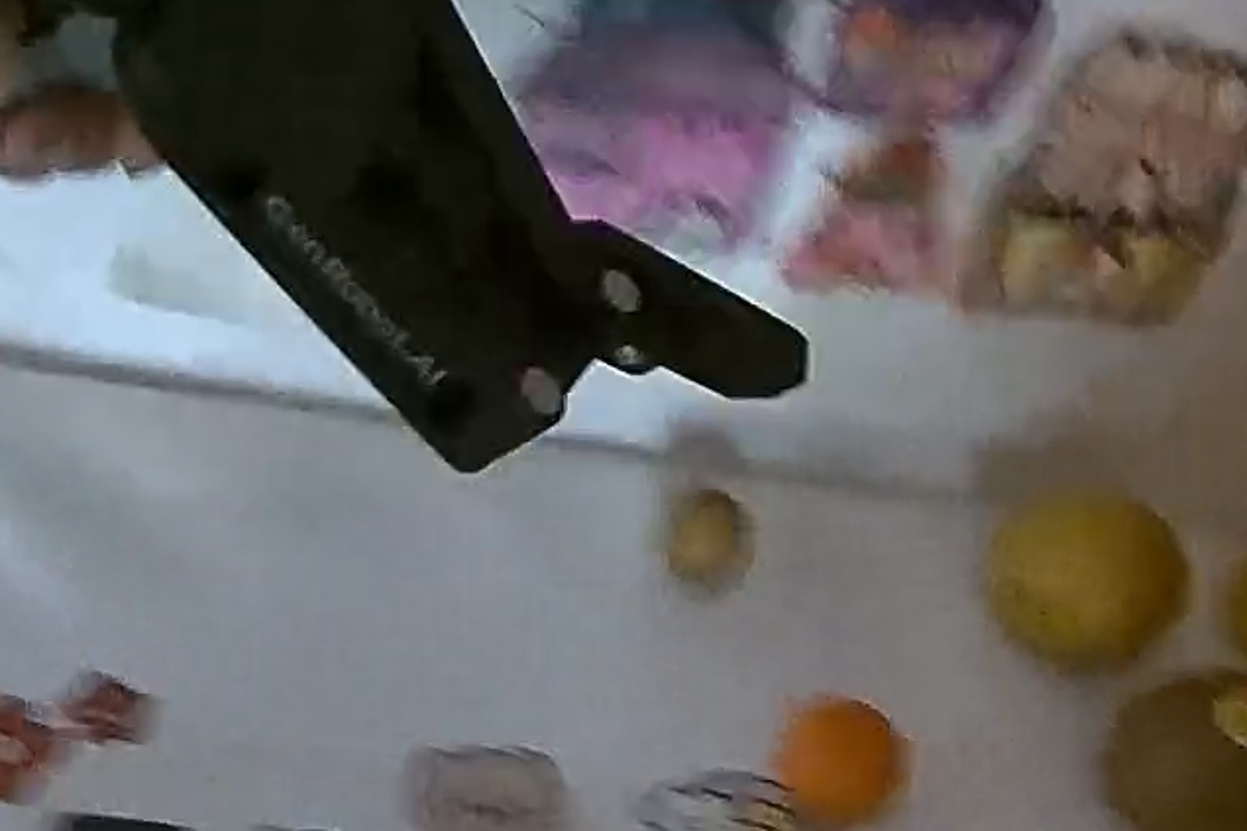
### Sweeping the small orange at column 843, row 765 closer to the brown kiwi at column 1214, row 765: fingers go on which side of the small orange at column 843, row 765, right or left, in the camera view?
left

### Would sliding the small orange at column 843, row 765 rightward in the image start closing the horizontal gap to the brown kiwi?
yes

